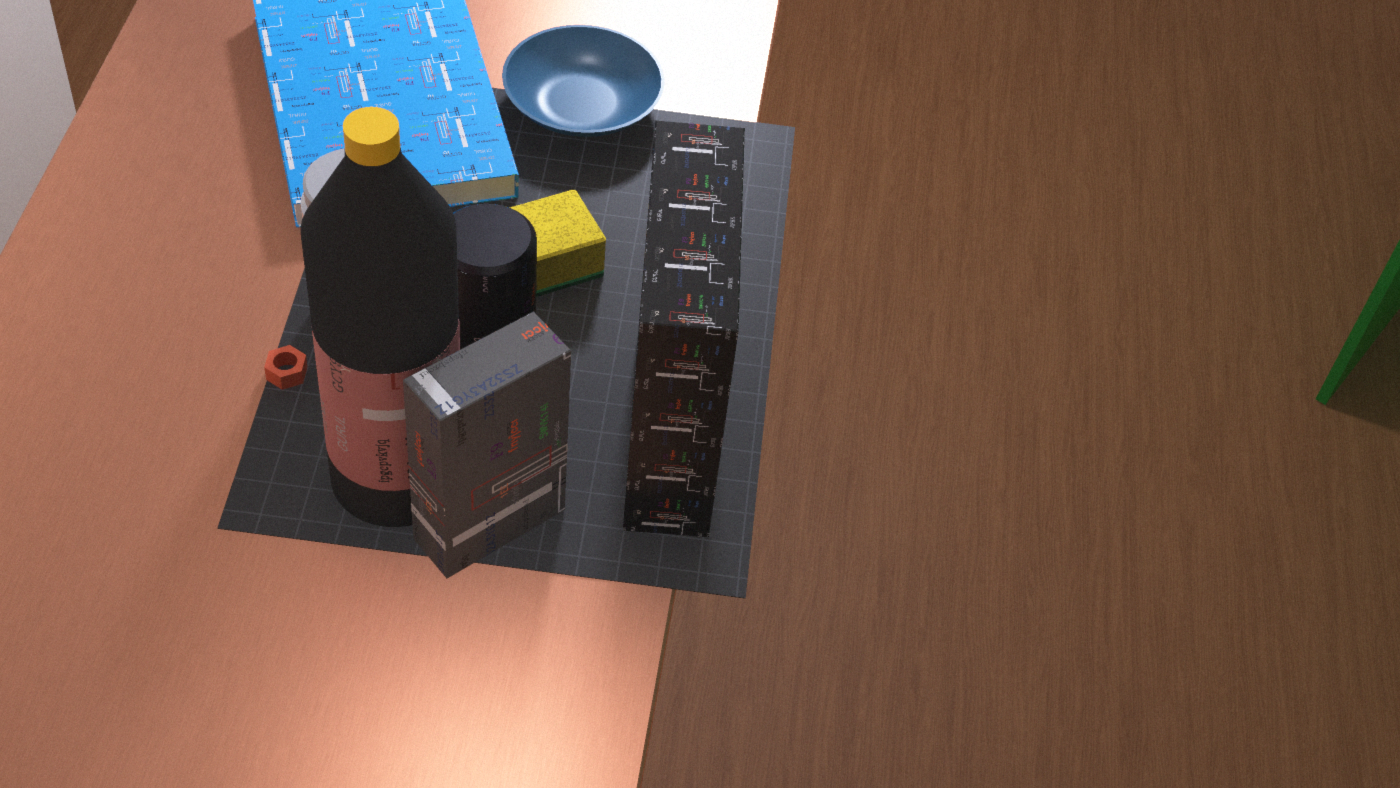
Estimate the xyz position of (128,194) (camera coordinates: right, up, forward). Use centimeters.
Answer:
(-42.7, 14.9, 138.2)

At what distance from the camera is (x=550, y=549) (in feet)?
3.961

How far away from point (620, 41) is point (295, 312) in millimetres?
368

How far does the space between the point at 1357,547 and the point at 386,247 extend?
1.483 meters

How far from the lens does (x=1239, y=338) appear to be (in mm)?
2342

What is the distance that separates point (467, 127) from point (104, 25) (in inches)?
52.44

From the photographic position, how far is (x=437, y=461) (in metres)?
1.096

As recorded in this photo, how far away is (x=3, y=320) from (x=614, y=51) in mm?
520

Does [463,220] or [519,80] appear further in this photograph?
[519,80]

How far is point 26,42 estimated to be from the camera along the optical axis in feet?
5.696

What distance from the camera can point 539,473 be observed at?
1.174 meters

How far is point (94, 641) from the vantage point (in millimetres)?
1138

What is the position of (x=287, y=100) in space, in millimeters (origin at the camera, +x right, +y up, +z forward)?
(-317, 226, 1423)

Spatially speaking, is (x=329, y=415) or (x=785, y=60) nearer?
(x=329, y=415)

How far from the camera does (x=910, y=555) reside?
82.13 inches

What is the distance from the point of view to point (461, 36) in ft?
4.880
